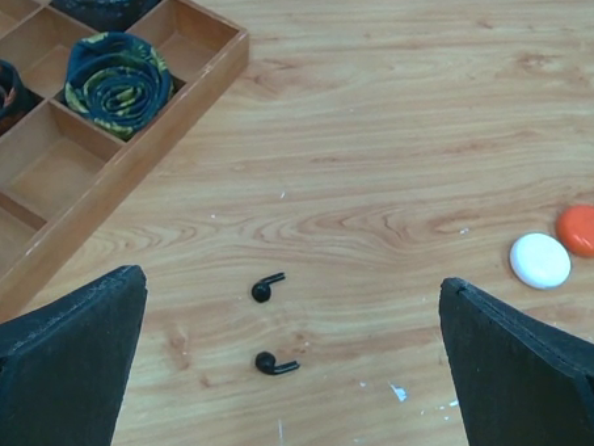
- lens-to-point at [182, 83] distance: 45 cm
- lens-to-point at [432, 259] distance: 44 cm
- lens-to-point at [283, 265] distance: 42 cm
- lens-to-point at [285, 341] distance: 39 cm
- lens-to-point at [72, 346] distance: 10 cm
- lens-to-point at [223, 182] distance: 46 cm
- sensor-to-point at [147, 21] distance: 49 cm
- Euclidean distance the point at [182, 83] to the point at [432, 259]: 27 cm
